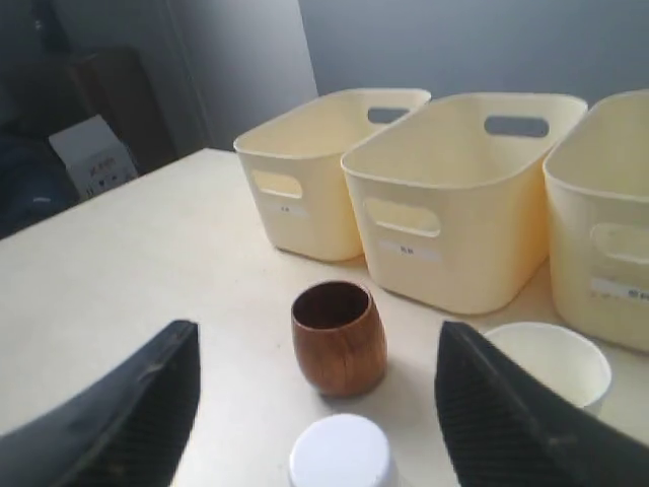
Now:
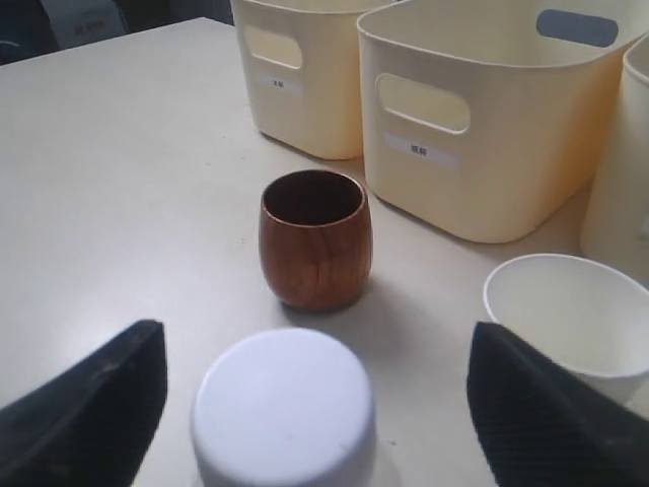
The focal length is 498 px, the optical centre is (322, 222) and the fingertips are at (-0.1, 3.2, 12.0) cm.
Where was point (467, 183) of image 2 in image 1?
[450, 271]
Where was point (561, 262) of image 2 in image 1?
[530, 327]
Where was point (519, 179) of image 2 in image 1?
[490, 262]
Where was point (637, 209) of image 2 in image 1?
[583, 274]
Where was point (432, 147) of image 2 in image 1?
[417, 247]
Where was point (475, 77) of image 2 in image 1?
[437, 197]
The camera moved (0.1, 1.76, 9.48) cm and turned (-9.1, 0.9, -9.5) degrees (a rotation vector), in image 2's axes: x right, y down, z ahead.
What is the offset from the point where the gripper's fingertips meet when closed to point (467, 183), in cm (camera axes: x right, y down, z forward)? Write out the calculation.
Same point in image 1: (450, 271)
Lens distortion: small
With the camera's turn undone = (450, 271) rotated by (9.1, -0.9, 9.5) degrees = (438, 212)
Disparity in x = 438 − 467 = -29 px
Pixels from centre = 438 − 322 = 116 px
Depth = (focal length × move right − pixels from centre × move ahead) / disparity = (498 × 0.1 − 116 × 9.48) / (-29) = (49.8 − 1099.68) / (-29) = -1049.88 / (-29) = 36.2 cm
Right of the camera = (x − centre x) × depth / focal length = (467 − 322) × 36.2 / 498 = 10.5 cm
Down from the camera = (y − centre y) × depth / focal length = (183 − 222) × 36.2 / 498 = -2.8 cm
From the fingertips = (right, down, depth) − fingertips = (10.5, -2.8, 36.2) − (-0.1, 3.2, 12.0) = (10.6, -6.0, 24.2) cm
Would the fingertips close on that exact spot? no
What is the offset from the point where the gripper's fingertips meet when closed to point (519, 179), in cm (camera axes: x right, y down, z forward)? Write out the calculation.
Same point in image 1: (490, 262)
Lens distortion: small
With the camera's turn undone = (490, 262) rotated by (9.1, -0.9, 9.5) degrees = (478, 209)
Disparity in x = 478 − 519 = -41 px
Pixels from centre = 478 − 322 = 156 px
Depth = (focal length × move right − pixels from centre × move ahead) / disparity = (498 × 0.1 − 156 × 9.48) / (-41) = (49.8 − 1478.88) / (-41) = -1429.08 / (-41) = 34.9 cm
Right of the camera = (x − centre x) × depth / focal length = (519 − 322) × 34.9 / 498 = 13.8 cm
Down from the camera = (y − centre y) × depth / focal length = (179 − 222) × 34.9 / 498 = -3.0 cm
From the fingertips = (right, down, depth) − fingertips = (13.8, -3.0, 34.9) − (-0.1, 3.2, 12.0) = (13.9, -6.2, 22.9) cm
Would the fingertips close on that exact spot? no
